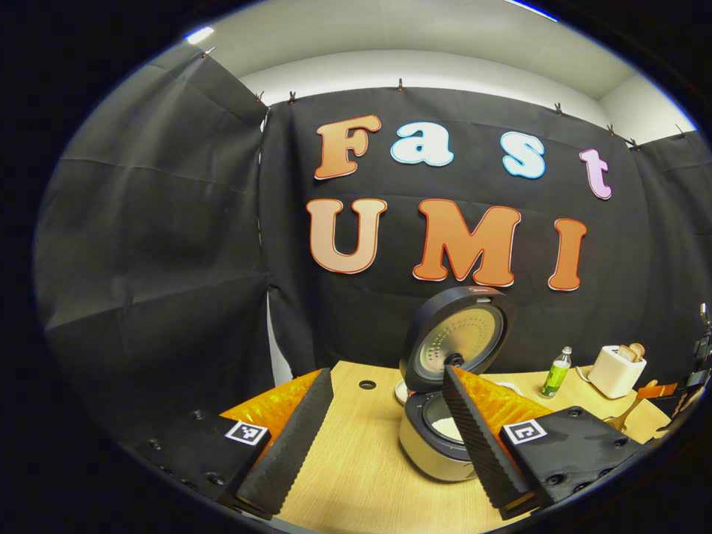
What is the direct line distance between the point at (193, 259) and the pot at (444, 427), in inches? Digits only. 35.6
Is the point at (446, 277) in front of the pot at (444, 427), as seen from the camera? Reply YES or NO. NO
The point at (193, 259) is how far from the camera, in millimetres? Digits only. 656
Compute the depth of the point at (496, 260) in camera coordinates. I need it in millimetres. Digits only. 735
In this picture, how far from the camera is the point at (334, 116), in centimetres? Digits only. 89.0
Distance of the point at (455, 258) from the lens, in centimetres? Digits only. 77.9
